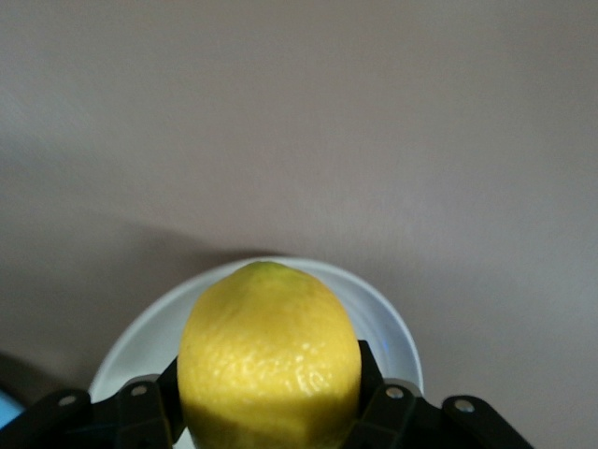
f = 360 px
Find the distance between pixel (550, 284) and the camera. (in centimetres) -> 27.9
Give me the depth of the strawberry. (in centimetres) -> No strawberry visible.
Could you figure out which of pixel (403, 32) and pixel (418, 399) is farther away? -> pixel (403, 32)
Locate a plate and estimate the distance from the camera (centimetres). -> (391, 323), 21.3 cm
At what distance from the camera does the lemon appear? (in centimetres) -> 10.3
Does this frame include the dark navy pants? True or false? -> False.
